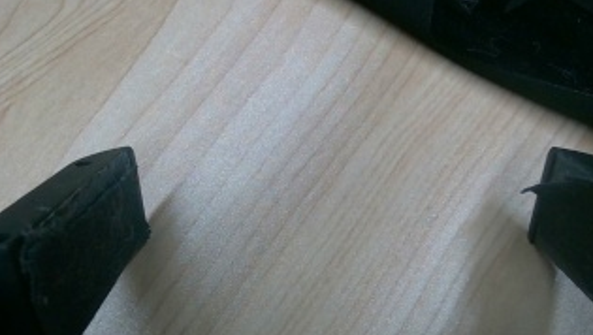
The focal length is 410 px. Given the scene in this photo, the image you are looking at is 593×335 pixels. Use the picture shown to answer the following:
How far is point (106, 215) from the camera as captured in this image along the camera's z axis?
7.3 centimetres

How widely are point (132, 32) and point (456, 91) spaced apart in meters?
0.094

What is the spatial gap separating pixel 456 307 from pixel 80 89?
0.363 ft

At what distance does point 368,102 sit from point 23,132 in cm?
9.1

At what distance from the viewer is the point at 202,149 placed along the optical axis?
104mm

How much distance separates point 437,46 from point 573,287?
7.0 centimetres

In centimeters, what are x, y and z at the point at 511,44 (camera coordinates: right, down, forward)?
(5.7, -3.3, 10.6)

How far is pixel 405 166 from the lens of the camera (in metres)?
0.102

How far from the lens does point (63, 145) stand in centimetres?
10.6

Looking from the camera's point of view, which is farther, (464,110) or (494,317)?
(464,110)

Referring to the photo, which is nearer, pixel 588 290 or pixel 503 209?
pixel 588 290

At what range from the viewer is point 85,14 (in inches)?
4.85

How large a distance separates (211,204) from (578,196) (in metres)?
0.077

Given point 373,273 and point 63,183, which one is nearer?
point 63,183

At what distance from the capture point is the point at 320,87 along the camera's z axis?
111 millimetres

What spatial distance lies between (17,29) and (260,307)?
108mm

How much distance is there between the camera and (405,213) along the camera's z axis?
0.097m

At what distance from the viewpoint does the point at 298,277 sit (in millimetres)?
91

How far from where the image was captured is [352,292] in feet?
0.295

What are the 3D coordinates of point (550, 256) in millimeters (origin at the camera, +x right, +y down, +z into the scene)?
(57, 20, 89)

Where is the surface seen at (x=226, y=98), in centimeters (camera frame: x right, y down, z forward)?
(-1.9, -1.8, 11.1)
